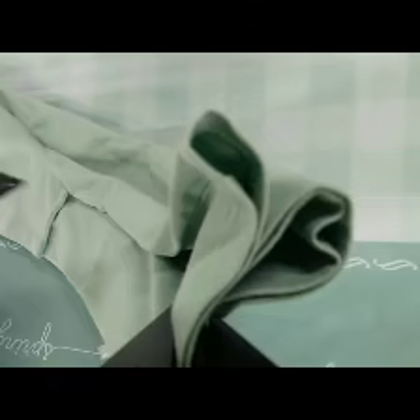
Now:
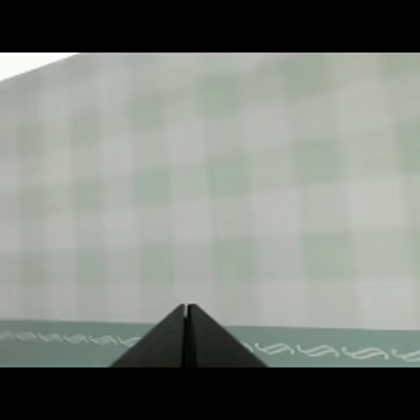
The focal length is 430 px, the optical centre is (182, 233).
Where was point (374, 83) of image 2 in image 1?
out of view
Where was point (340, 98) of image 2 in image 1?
out of view
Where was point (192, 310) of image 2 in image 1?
on the gripper
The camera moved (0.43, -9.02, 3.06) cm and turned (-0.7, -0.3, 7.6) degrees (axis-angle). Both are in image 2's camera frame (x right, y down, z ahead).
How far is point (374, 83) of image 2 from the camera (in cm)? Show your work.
In image 1: out of view, so can't triangulate
Depth by eye ≈ 33.7 cm
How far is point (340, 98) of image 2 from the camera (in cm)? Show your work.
In image 1: out of view, so can't triangulate
Depth by eye ≈ 34.8 cm
